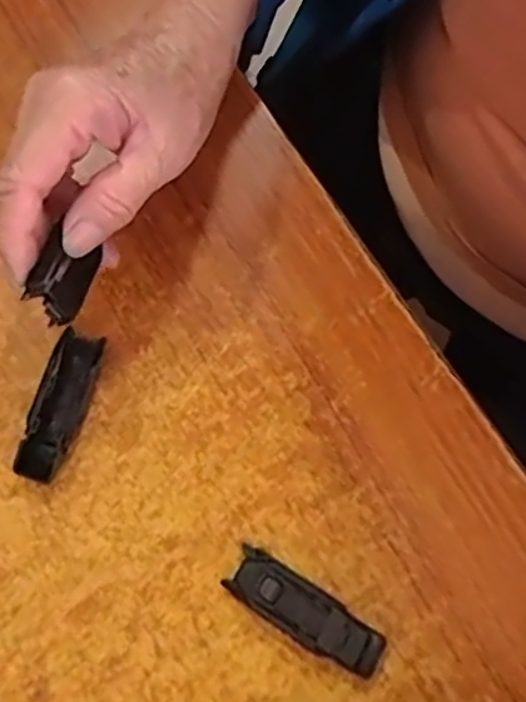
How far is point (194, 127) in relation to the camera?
0.972 feet

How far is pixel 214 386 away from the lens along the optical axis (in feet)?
1.16

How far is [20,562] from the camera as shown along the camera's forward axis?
333mm

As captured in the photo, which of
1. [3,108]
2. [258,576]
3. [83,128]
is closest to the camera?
[83,128]

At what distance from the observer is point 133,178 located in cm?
28.8

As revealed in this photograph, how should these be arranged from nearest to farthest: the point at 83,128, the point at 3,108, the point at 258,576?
the point at 83,128
the point at 258,576
the point at 3,108

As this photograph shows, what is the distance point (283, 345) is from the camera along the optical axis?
359 millimetres

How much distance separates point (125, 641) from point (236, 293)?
159 millimetres

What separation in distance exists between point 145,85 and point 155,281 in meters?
0.11

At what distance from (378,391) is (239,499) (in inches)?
3.17

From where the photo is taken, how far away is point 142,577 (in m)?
0.34

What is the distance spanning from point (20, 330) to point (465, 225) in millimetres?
233

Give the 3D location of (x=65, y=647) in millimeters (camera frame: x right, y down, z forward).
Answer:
(-84, 123, 329)

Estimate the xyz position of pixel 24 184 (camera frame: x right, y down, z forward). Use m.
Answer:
(-0.090, -0.062, 0.266)

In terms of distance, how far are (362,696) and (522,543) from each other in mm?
93

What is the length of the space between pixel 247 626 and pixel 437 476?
105 millimetres

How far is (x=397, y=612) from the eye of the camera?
1.113ft

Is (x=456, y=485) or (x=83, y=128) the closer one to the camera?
(x=83, y=128)

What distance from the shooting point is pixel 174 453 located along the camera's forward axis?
0.35 m

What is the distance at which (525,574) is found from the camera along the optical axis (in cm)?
34.5

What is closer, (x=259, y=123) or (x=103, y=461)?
(x=103, y=461)

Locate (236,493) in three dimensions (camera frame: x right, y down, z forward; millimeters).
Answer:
(-13, 62, 345)
